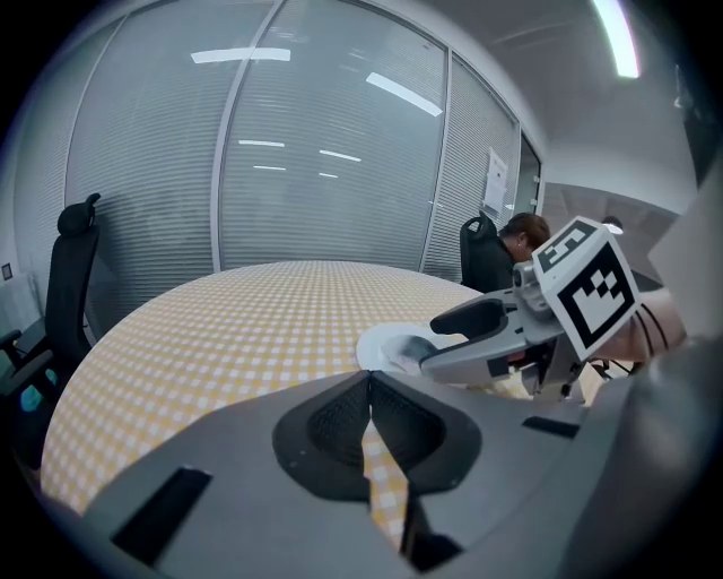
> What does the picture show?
A fisheye view of an office with two grippers over a table with a yellow and white checkered cloth, an empty black chair on the left, and a person sitting in the background.
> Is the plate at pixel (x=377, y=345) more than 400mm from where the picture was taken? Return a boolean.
False
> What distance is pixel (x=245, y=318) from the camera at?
About 249mm.
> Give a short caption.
Robot grippers at a checkered table
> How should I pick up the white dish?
Grip it gently by the rim and keep it level so that anything on it doesn't slide off.
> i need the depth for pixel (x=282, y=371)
About 171mm.
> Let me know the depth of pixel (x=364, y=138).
About 635mm.
